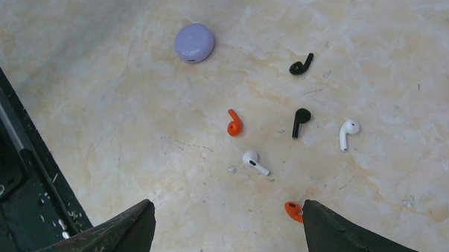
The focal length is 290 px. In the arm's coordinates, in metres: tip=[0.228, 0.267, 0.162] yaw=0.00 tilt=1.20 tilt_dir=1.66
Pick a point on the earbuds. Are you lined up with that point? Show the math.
Earbuds: pixel (255, 162)
Going straight down, the gripper lands at: (265, 233)
Offset right in the picture ≈ -0.007 m
Offset up in the picture ≈ 0.069 m
Picture right, in the arm's axes = (cos(yaw), sin(yaw)) = (cos(0.00), sin(0.00)) = (1.000, 0.000)
Picture up, in the arm's axes = (-sin(yaw), cos(yaw)) = (0.000, 1.000)
Move = offset right × picture right + offset up × picture up = -0.007 × (1.000, 0.000) + 0.069 × (0.000, 1.000) = (-0.007, 0.069) m
Target = tip + move = (0.228, 0.267) + (-0.007, 0.069) = (0.221, 0.336) m
Distance to move = √((-0.007)² + 0.069²) = 0.069 m
Lined up (within 0.02 m)? 0.069 ≥ 0.02, so no
